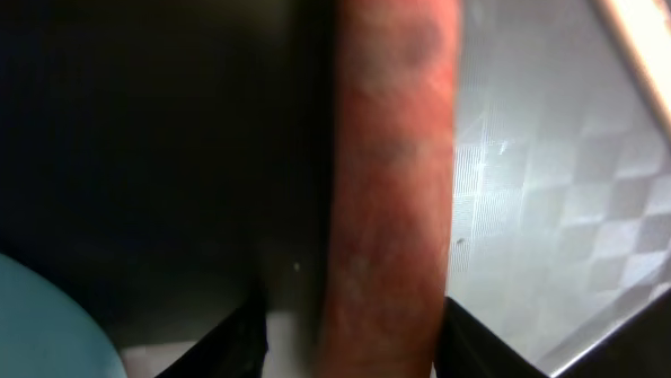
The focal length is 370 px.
depth from camera for pixel (664, 34)
(in millimeters)
Answer:
About 77 millimetres
How distant is pixel (262, 202) from pixel (73, 133) in millimeters?
Answer:
About 39 millimetres
How far back from the lens is pixel (262, 202) in millimeters?
Answer:
About 84 millimetres
Estimate how far from the lens pixel (389, 307) is. (in millimeters)
Answer:
About 79 millimetres
Checking: how far is pixel (275, 236) from my camera right now in millimeters?
Answer:
About 87 millimetres
